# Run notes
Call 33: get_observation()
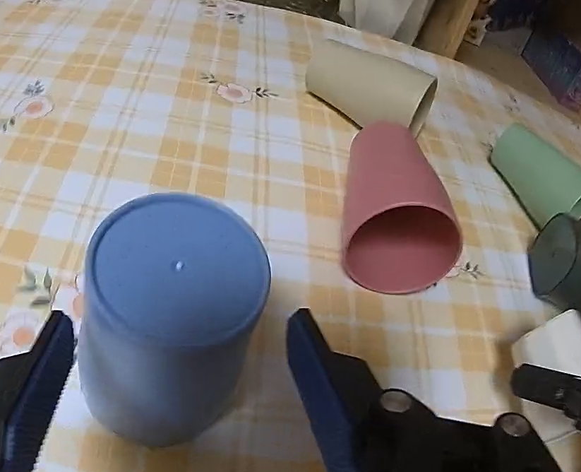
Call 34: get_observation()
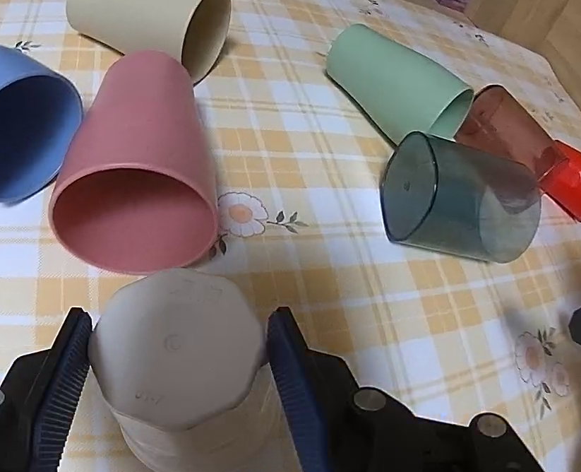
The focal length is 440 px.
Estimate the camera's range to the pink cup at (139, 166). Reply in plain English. About 14.5 cm.
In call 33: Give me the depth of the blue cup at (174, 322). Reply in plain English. About 10.7 cm.
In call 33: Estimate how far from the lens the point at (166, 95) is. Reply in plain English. Somewhere near 32.9 cm.
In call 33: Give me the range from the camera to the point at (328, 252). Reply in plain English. Depth: 27.7 cm.
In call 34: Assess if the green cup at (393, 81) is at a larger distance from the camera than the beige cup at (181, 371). yes
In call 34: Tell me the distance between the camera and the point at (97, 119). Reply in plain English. The point at (97, 119) sits about 16.5 cm away.
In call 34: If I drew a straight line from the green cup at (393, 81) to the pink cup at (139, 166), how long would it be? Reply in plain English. Estimated: 20.9 cm.
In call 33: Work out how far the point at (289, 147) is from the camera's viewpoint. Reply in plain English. 33.0 cm or so.
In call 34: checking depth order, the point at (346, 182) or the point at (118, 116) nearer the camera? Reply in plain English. The point at (118, 116), I think.
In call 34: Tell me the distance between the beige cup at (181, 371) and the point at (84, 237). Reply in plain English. Straight line: 10.9 cm.
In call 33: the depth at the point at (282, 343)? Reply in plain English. Roughly 22.8 cm from the viewpoint.
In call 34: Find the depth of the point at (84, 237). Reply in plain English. Roughly 18.1 cm from the viewpoint.
